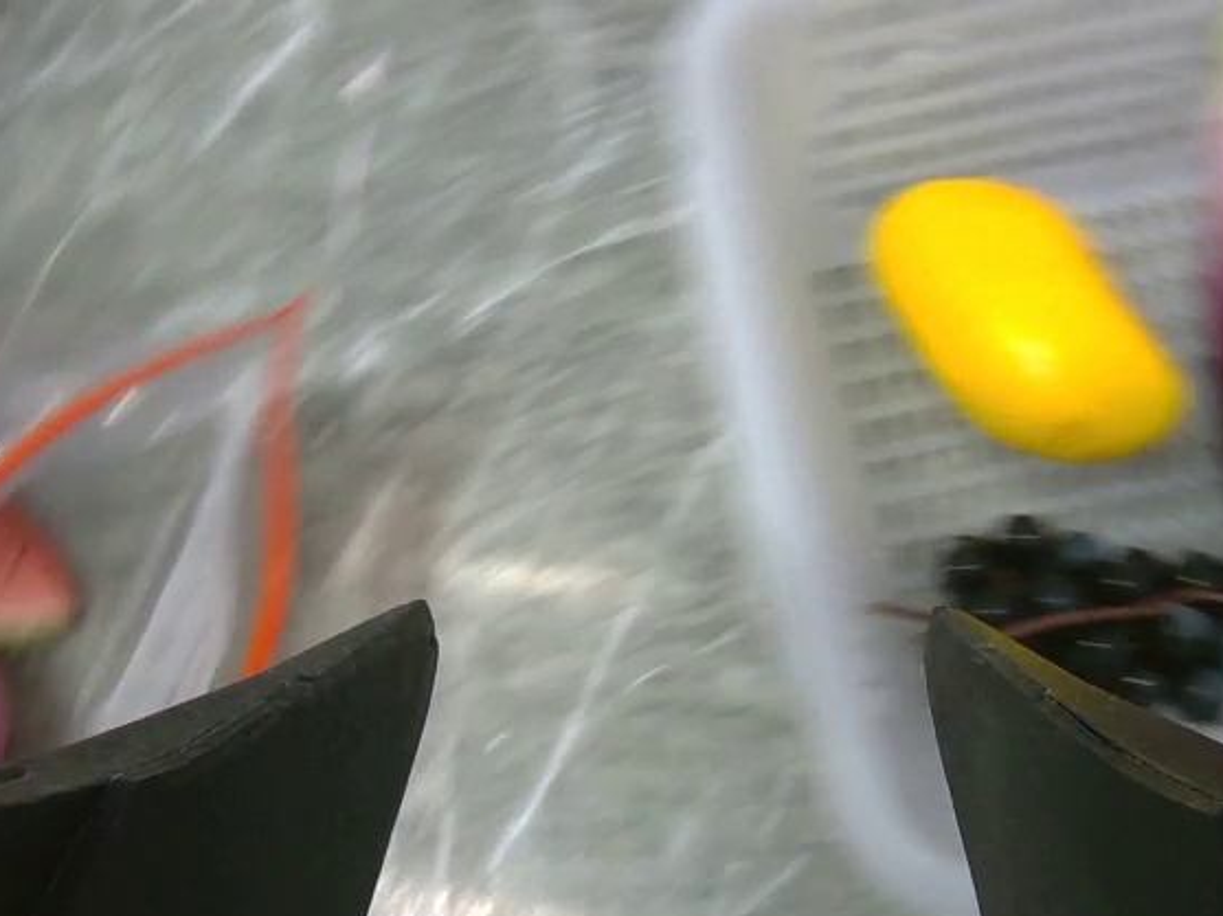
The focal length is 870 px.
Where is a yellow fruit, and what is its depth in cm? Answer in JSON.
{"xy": [1008, 306], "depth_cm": 26.7}
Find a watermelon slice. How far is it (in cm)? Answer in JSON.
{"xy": [34, 594], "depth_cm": 32.7}
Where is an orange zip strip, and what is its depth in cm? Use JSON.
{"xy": [277, 438], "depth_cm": 33.6}
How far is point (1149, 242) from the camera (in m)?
0.328
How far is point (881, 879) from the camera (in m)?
0.287
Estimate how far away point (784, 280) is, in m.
0.339
